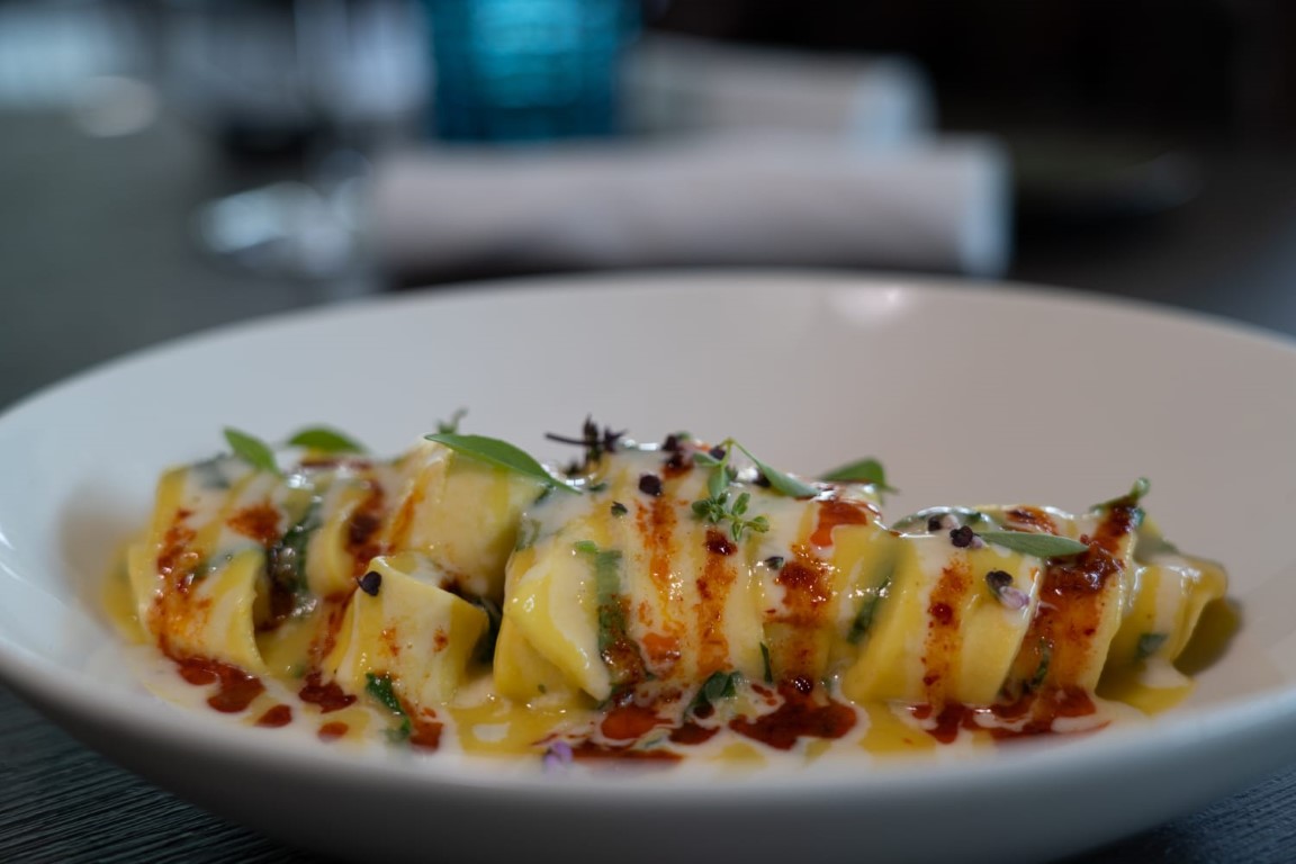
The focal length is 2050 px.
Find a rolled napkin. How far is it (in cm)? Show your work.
Pixel: (698, 207)
Edges: (376, 207), (1008, 203)
Size in pixels = √((1008 − 376)² + (207 − 203)²) = 632 px
True size ≈ 20.4 cm
Depth = focal length × true size / size in pixels = 2050 × 20.4 / 632 = 66.2 cm
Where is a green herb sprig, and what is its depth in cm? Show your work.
Pixel: (501, 456)
Edges: (424, 435), (579, 489)
Size in pixels = √((579 − 424)² + (489 − 435)²) = 164 px
True size ≈ 2.8 cm
Depth = focal length × true size / size in pixels = 2050 × 2.8 / 164 = 35.0 cm
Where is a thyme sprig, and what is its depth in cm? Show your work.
Pixel: (593, 441)
Edges: (545, 435), (620, 442)
Size in pixels = √((620 − 545)² + (442 − 435)²) = 75 px
True size ≈ 1.4 cm
Depth = focal length × true size / size in pixels = 2050 × 1.4 / 75 = 38.3 cm
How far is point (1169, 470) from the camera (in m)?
0.41
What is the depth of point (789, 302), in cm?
48.5
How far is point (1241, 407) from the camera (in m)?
0.41
